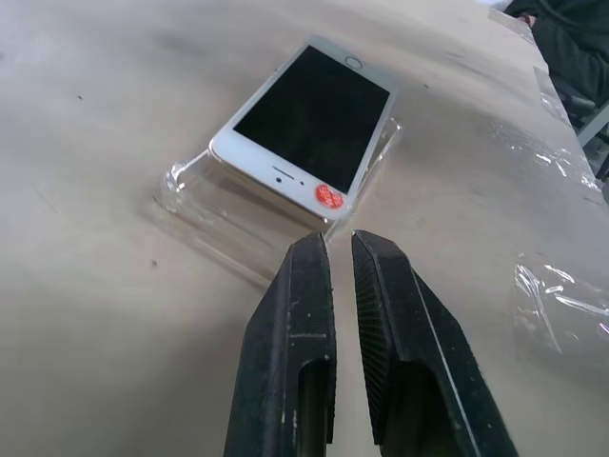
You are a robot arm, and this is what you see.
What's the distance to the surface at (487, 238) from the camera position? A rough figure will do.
~0.16m
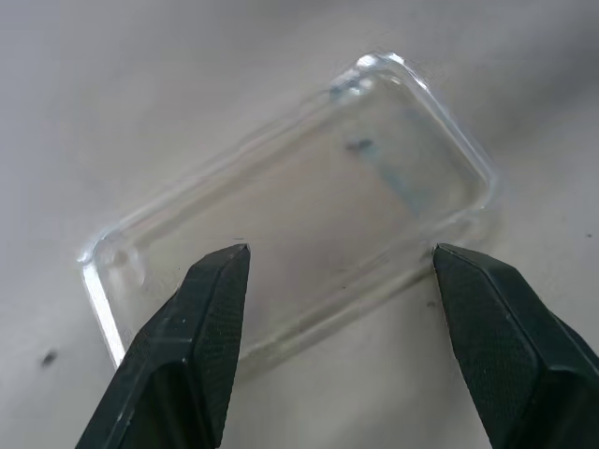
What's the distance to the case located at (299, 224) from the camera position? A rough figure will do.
~0.11m
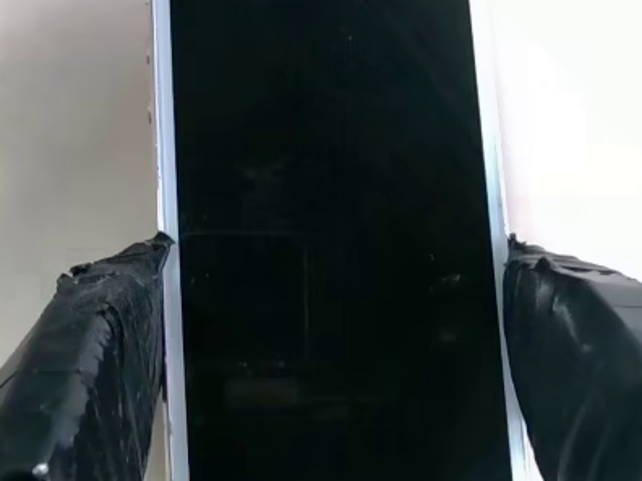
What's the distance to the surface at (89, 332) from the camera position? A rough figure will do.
~0.07m
